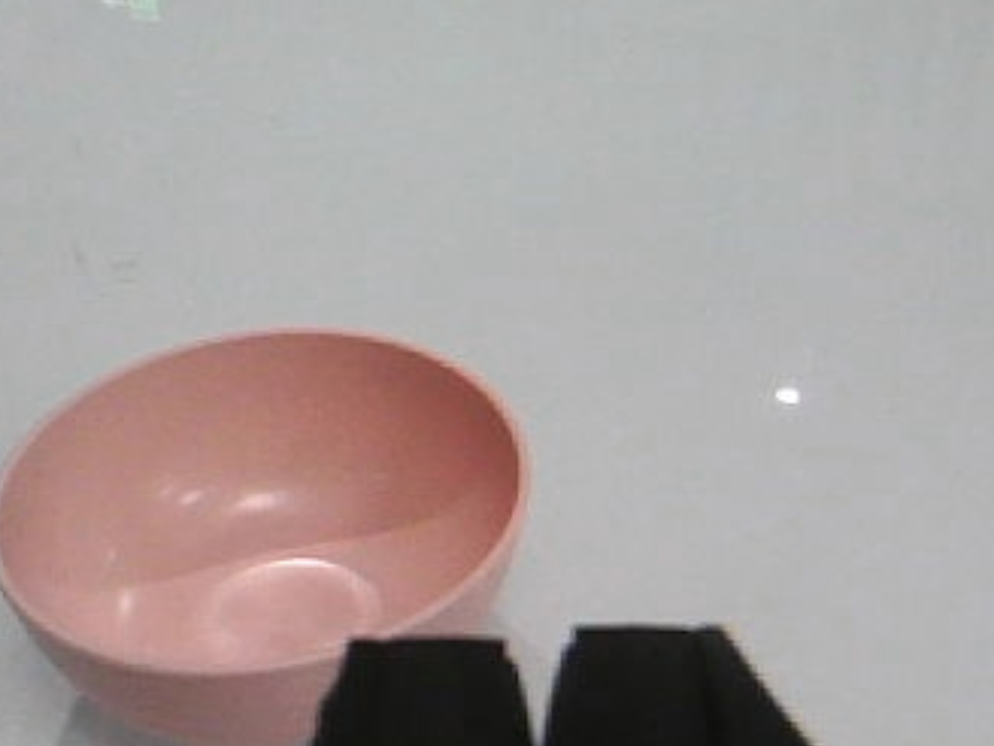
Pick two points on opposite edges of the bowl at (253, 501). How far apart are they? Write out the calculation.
Actual size ≈ 13.0 cm
Edges: (52, 657), (474, 383)
Size in pixels = sqrt((474 - 52)^2 + (657 - 383)^2) = 503 px
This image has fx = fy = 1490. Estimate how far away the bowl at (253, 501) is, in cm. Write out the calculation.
Depth = focal length * actual size / size in pixels = 1490 * 13.0 / 503 = 38.5 cm
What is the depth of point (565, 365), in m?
0.515
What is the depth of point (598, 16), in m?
0.774
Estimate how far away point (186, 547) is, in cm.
41.4
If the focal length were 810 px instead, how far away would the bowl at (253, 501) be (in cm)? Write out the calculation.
Depth = focal length * actual size / size in pixels = 810 * 13.0 / 503 = 20.9 cm
